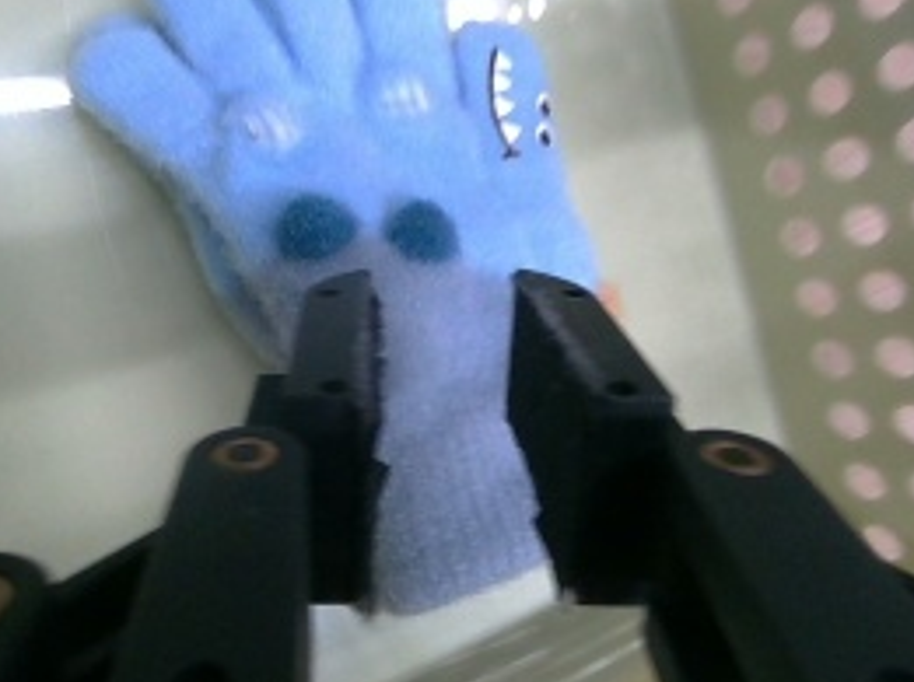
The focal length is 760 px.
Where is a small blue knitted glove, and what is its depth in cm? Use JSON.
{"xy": [337, 131], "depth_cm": 13.9}
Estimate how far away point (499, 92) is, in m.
0.16
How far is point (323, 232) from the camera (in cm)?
13.0
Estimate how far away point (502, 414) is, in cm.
12.3
